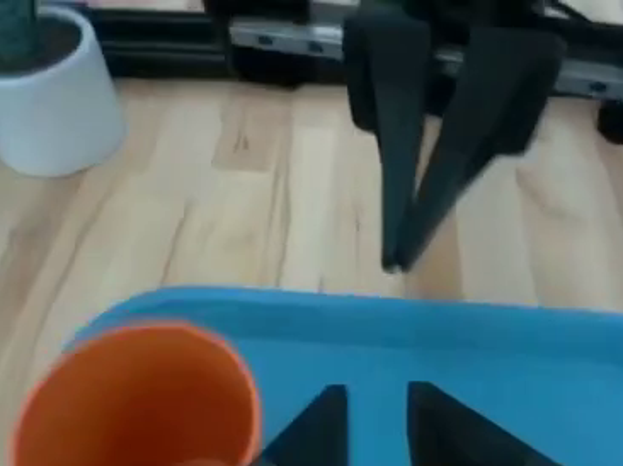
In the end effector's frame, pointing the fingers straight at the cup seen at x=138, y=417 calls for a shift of 84 millimetres left and 58 millimetres down.
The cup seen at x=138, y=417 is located 139 millimetres from the end effector's fingertips.
